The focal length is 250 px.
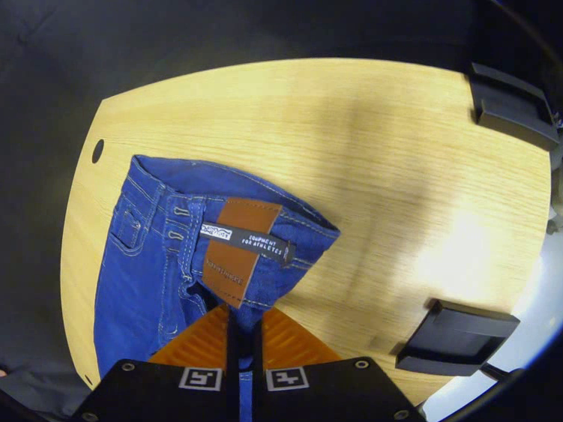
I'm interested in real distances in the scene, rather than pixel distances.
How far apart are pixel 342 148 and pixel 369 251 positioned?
8.0 centimetres

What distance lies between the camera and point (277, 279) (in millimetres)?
121

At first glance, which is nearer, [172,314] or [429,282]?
[429,282]

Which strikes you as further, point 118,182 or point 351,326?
point 118,182

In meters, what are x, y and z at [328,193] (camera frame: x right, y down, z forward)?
(0.032, -0.013, 0.159)

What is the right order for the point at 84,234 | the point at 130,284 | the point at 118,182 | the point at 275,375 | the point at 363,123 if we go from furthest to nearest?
the point at 84,234
the point at 118,182
the point at 130,284
the point at 363,123
the point at 275,375

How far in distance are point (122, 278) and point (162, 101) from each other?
0.902 ft

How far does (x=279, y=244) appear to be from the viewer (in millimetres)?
120

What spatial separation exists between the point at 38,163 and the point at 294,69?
550 mm

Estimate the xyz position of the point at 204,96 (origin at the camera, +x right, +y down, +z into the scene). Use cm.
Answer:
(-8.2, -14.7, 23.2)

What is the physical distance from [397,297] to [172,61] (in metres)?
0.67

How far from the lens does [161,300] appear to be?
0.635 feet

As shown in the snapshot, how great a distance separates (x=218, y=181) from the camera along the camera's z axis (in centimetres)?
19.1

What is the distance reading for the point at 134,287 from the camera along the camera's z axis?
22.1cm

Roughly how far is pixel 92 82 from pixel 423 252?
0.69 metres

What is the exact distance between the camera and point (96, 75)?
357 mm

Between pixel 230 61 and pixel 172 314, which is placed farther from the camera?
pixel 230 61

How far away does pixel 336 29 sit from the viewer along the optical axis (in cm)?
40.0

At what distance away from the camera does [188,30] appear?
1.295 feet

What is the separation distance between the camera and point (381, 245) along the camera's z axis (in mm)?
140

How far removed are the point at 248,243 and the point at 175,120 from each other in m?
0.22

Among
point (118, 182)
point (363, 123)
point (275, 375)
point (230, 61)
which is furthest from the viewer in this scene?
point (230, 61)

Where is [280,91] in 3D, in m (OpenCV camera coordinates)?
(0.003, -0.119, 0.188)
